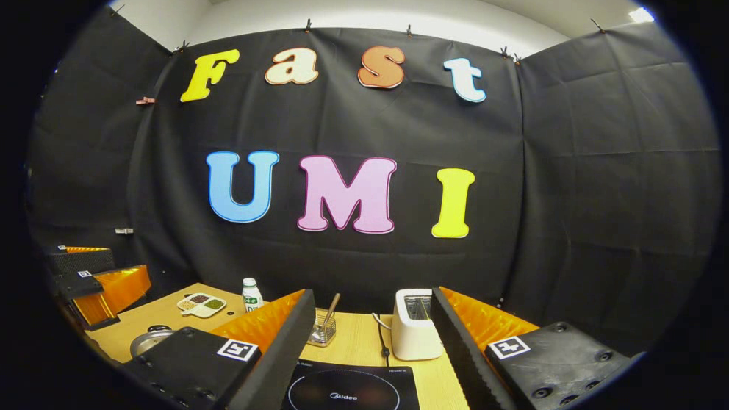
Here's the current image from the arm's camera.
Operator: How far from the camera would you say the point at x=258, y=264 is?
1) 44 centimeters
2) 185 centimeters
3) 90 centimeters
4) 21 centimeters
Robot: 3
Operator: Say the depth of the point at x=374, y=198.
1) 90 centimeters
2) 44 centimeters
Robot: 1
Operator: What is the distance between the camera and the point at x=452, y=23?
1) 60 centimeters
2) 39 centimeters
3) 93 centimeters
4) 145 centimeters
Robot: 3
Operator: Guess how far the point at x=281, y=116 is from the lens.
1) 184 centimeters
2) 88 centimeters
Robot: 2
